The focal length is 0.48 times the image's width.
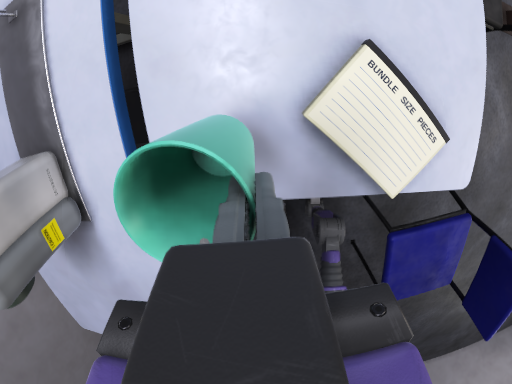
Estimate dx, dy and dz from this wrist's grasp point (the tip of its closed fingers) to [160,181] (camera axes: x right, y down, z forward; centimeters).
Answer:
(-7.6, -0.4, 2.6)

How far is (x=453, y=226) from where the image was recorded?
70.7 cm

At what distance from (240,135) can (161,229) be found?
0.313 ft

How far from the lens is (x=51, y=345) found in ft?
4.71

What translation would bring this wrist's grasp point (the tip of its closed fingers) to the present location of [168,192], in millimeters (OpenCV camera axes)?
(-72, 6, 35)

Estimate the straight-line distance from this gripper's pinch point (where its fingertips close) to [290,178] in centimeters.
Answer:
21.1

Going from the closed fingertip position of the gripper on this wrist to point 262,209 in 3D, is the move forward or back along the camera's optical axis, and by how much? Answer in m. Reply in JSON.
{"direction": "back", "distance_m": 0.046}

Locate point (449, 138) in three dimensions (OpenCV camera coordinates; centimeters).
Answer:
(30.2, -8.4, 29.8)

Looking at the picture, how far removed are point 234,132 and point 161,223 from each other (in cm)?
9.0

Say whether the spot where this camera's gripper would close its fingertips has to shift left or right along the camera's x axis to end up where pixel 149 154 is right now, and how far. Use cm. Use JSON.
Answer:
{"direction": "left", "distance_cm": 7.0}

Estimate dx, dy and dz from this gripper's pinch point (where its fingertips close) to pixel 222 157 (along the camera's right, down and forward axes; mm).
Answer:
(-14, -12, -45)

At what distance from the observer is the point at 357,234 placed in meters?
1.33

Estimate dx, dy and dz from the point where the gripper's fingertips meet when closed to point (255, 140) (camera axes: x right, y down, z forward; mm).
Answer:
(2, -68, 179)

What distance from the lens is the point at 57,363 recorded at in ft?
4.66

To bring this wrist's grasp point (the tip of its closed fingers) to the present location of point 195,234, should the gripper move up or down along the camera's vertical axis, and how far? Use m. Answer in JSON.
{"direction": "down", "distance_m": 0.039}

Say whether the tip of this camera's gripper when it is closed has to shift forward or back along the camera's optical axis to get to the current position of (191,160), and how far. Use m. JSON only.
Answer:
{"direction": "forward", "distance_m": 0.085}

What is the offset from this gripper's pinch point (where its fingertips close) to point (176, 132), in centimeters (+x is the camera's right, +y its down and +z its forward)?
(-4.6, -3.2, -2.4)

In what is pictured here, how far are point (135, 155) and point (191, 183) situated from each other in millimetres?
114

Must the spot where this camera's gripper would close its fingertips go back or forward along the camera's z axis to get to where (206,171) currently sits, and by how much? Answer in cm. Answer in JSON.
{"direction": "forward", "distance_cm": 9.8}

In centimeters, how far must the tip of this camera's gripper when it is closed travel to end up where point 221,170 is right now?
10.4
